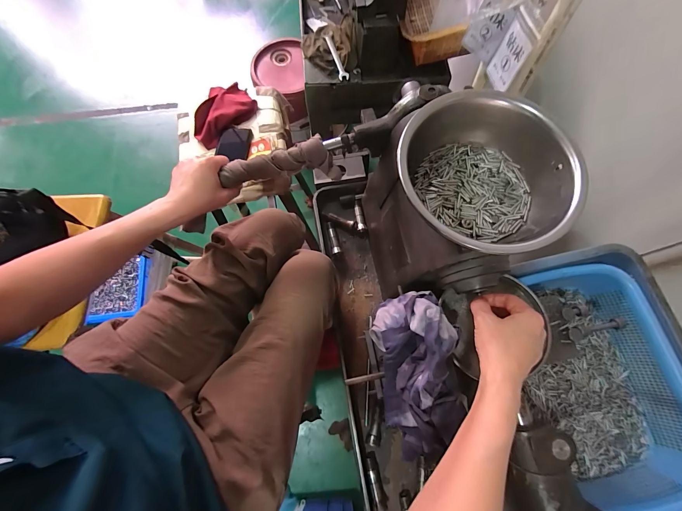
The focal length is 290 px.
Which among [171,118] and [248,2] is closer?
[171,118]

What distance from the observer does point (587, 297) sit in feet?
1.796

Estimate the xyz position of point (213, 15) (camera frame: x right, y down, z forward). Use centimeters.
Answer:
(-94.8, -178.5, 219.0)

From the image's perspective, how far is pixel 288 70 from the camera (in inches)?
50.36

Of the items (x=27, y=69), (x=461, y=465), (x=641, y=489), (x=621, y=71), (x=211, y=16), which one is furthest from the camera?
(x=211, y=16)

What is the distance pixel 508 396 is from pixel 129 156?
6.320ft

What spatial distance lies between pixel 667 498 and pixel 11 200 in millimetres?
1084

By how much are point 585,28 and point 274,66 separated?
110.9 centimetres

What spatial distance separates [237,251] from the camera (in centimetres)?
46.6

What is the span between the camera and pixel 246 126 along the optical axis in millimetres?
723

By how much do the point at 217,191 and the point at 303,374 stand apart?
0.953ft

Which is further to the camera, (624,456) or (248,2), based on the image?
(248,2)

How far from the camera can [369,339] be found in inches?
15.75

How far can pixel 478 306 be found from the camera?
334mm

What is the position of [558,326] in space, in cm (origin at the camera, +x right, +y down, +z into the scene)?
(30.9, 10.1, 41.9)

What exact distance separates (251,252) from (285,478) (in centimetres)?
32.2

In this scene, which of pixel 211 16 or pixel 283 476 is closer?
pixel 283 476

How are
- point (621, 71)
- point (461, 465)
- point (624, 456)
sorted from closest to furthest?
point (461, 465) → point (624, 456) → point (621, 71)

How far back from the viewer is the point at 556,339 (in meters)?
0.415

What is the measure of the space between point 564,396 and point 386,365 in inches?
14.14

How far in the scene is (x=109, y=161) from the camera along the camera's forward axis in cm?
156.2

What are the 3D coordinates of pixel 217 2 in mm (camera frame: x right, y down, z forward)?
(-876, -1796, 2086)

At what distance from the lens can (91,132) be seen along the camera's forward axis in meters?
1.574
